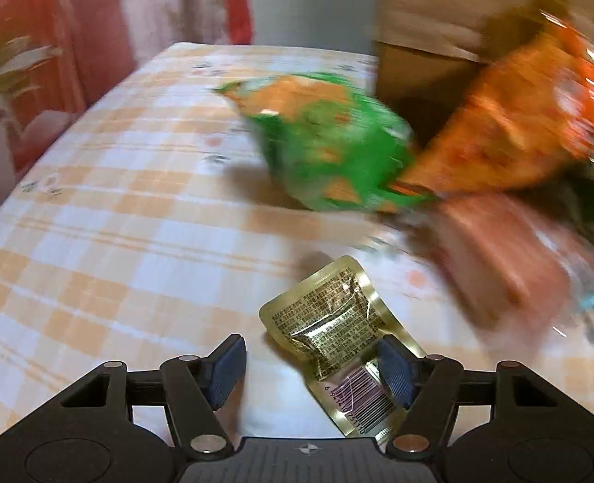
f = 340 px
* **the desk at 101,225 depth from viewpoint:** 22.1 centimetres
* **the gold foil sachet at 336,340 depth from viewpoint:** 15.3 centimetres
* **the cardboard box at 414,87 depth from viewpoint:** 22.0 centimetres
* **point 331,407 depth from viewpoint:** 14.4 centimetres
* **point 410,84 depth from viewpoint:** 21.9 centimetres
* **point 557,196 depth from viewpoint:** 17.0 centimetres
